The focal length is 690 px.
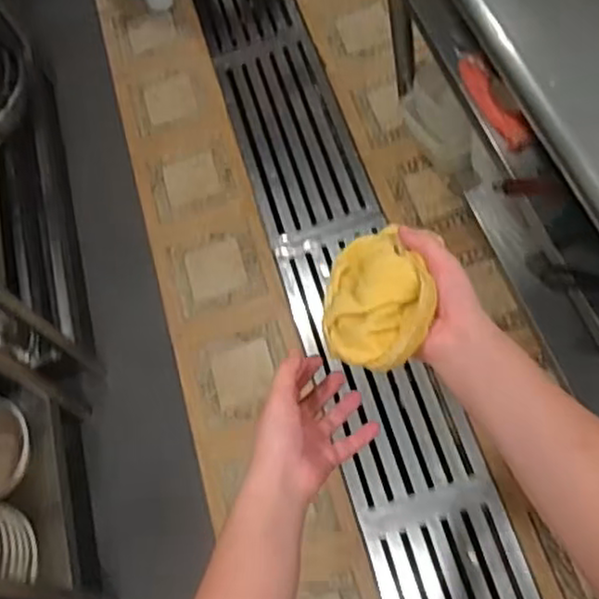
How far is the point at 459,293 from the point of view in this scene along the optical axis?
21.13 inches

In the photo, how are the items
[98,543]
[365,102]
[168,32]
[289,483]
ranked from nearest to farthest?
[289,483] < [98,543] < [365,102] < [168,32]

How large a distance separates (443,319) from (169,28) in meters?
1.992

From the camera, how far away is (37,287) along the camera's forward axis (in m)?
1.771

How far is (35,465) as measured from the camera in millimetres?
1406

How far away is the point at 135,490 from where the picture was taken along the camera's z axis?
1596 millimetres

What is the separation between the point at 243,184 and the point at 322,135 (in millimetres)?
254

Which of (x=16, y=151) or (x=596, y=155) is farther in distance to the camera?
(x=16, y=151)

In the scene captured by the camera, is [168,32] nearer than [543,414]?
No

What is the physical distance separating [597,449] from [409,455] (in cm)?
107.2

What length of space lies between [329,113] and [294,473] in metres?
1.586

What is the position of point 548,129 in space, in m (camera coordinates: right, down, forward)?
(0.307, -0.207, 0.862)

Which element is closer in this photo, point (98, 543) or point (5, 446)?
point (5, 446)

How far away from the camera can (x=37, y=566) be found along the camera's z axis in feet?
4.212

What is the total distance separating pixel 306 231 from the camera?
1.783m

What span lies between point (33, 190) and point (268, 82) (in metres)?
0.725

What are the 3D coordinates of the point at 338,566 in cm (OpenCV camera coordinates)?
(8.4, 56.1, 142.1)

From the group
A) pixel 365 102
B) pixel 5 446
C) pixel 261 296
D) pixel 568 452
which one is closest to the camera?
pixel 568 452

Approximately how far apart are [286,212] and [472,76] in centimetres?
70.5

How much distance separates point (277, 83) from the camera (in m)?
2.044

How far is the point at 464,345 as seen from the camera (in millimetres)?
514

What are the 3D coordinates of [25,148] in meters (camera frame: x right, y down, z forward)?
(-0.718, -0.390, 1.861)

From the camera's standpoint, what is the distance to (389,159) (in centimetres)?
180.6
